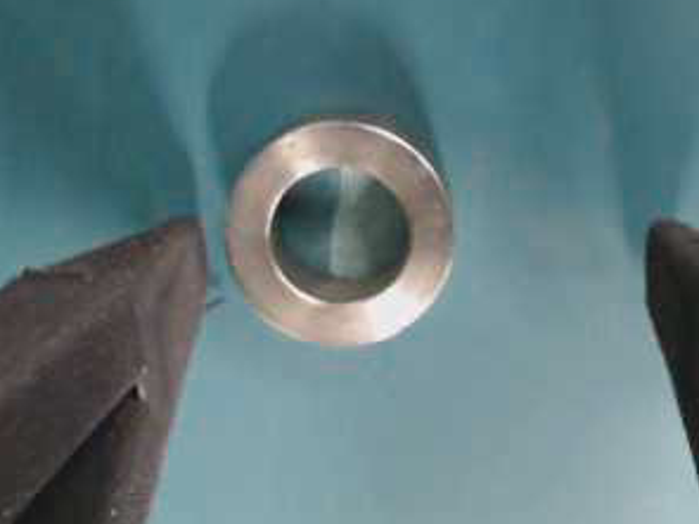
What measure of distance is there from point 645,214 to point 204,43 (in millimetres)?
49

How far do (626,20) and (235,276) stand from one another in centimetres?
4.9

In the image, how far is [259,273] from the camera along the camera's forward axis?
15.9 cm

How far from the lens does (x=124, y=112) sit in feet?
0.509

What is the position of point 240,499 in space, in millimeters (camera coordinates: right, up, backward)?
(-12, -25, -164)

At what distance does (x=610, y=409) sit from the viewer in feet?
0.526

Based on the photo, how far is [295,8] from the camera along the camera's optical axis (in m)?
0.152

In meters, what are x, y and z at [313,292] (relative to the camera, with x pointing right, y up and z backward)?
(-0.003, -0.003, -0.151)

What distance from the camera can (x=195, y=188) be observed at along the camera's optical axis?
0.513 feet

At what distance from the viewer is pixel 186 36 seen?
153mm

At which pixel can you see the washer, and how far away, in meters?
(340, 228), 0.156 meters

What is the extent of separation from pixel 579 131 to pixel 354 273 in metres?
0.027

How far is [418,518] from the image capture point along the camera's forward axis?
0.164m

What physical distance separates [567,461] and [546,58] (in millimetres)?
43

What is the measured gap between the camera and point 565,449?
0.530 ft
